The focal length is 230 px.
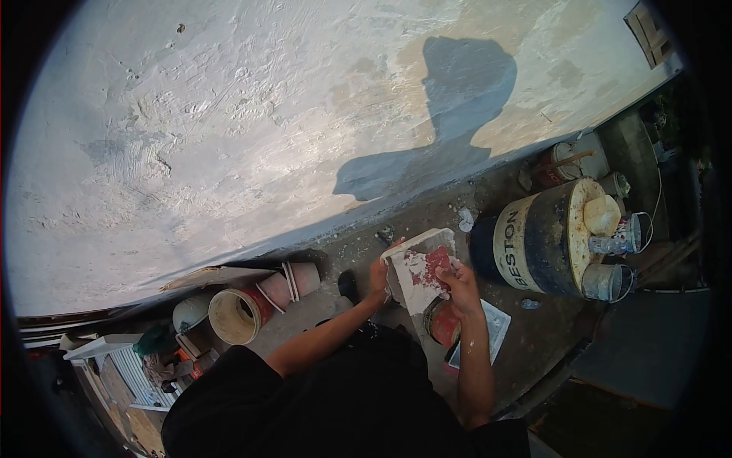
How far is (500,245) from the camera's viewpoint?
1.150 meters

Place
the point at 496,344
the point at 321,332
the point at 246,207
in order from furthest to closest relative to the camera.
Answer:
the point at 496,344 → the point at 246,207 → the point at 321,332

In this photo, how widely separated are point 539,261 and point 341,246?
1.133 metres

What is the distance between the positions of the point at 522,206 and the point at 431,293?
98.3 cm

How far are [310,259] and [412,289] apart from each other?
1.140 m

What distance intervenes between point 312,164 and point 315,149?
2.14 inches

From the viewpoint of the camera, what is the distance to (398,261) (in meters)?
0.422

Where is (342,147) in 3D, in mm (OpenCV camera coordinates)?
(-36, -139, 378)

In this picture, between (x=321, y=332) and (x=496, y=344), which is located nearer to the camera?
(x=321, y=332)

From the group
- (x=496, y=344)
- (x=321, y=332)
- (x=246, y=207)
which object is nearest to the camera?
(x=321, y=332)

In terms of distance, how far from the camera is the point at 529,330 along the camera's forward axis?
1.522m

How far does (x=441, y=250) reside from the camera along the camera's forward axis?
1.423ft

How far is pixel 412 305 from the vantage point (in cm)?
40.9

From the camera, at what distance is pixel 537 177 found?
162.8 centimetres

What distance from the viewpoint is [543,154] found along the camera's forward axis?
59.18 inches

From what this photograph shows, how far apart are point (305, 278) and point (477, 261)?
1183 mm

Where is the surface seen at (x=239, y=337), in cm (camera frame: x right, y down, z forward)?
(-71.9, 62.5, 111.2)

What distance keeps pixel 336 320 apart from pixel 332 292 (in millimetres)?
1080

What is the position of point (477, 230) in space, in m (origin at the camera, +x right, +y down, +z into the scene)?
(0.839, 0.007, 1.576)

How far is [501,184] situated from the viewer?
1609 millimetres

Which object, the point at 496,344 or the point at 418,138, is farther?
the point at 496,344

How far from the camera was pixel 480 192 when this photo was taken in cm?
159.9
